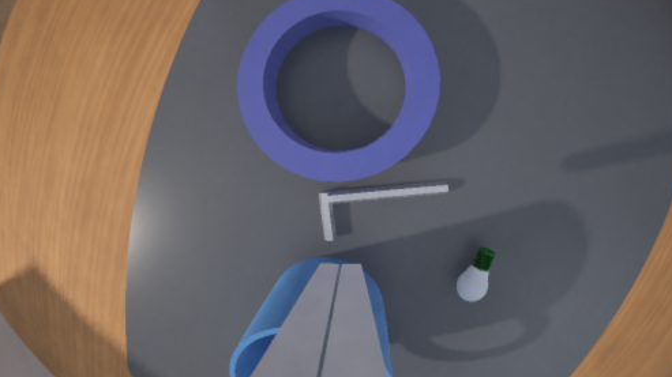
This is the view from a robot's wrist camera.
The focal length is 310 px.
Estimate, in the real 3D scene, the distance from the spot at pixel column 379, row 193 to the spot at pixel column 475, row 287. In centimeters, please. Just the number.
8.1
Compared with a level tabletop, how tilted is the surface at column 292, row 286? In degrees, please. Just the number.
88
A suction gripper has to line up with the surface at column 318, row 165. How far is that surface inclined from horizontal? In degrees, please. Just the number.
0
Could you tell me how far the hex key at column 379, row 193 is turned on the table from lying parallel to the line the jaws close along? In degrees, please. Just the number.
5
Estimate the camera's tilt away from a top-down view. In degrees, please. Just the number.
11
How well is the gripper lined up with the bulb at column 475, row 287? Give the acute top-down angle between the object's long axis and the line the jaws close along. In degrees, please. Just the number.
73
